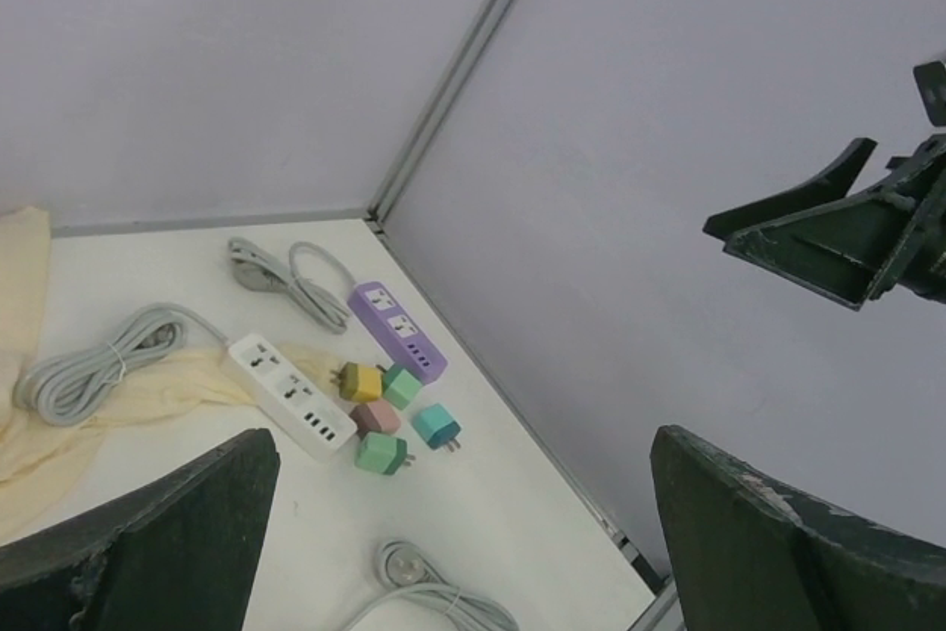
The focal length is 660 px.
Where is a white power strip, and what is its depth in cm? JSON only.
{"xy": [289, 397], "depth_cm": 69.2}
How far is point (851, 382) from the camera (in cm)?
72.3
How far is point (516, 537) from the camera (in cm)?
77.5
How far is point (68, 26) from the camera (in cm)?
57.1
